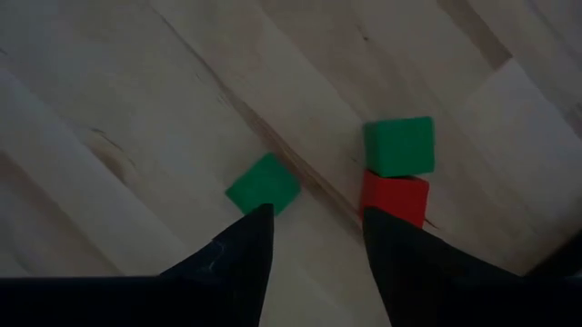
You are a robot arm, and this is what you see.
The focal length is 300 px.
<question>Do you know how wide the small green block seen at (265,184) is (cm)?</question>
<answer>About 3.7cm.</answer>
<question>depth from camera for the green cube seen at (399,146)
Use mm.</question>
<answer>About 156mm.</answer>
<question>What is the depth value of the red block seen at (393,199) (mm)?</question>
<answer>About 159mm.</answer>
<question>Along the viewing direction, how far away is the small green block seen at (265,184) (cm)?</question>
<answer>About 17.3cm.</answer>
